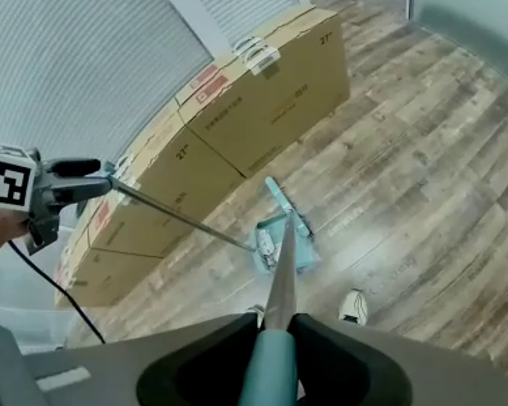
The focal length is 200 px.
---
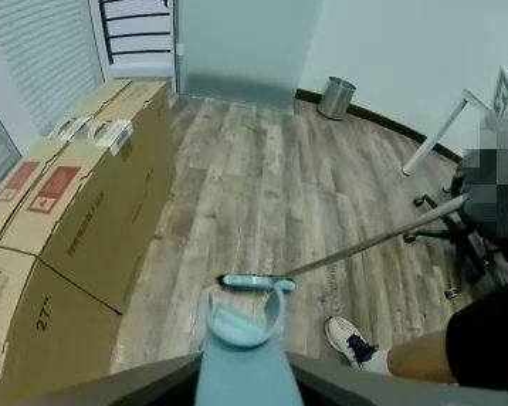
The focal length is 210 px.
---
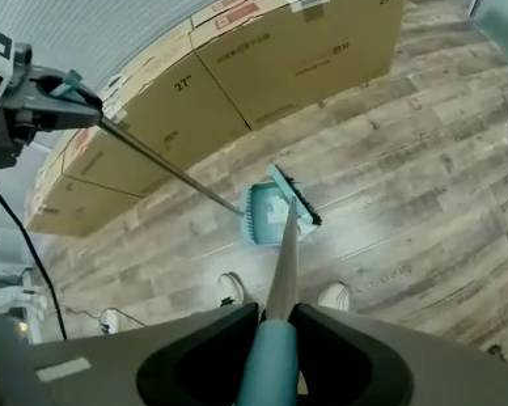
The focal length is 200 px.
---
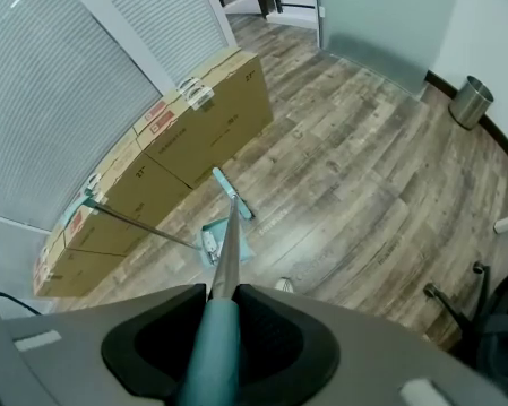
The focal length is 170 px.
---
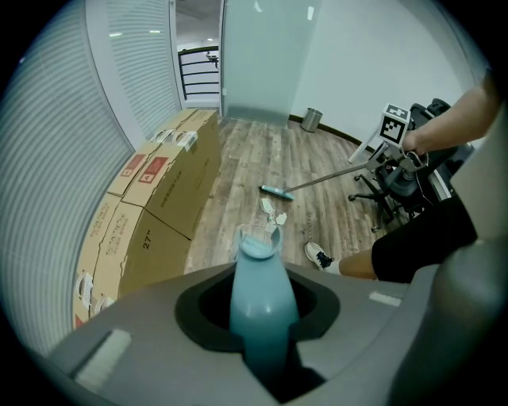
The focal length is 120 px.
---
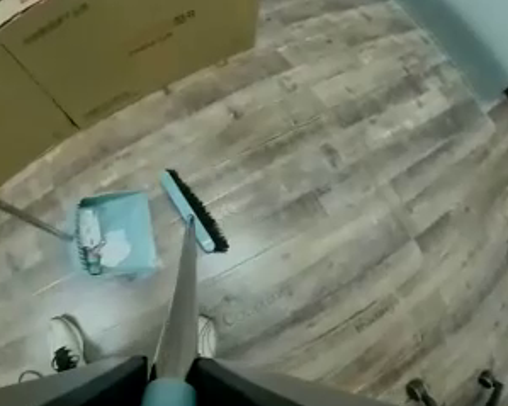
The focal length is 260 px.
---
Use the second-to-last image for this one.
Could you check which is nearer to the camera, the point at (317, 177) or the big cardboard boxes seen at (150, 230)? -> big cardboard boxes seen at (150, 230)
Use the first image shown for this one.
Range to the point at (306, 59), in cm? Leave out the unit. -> 64.0
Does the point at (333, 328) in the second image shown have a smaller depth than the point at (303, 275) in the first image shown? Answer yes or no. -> Yes
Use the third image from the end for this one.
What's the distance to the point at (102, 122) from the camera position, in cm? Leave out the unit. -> 58.8
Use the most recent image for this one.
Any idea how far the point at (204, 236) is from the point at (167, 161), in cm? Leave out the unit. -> 26.5
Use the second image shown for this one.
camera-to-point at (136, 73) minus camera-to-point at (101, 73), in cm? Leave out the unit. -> 119.2
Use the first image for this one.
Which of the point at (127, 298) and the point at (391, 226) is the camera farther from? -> point at (127, 298)
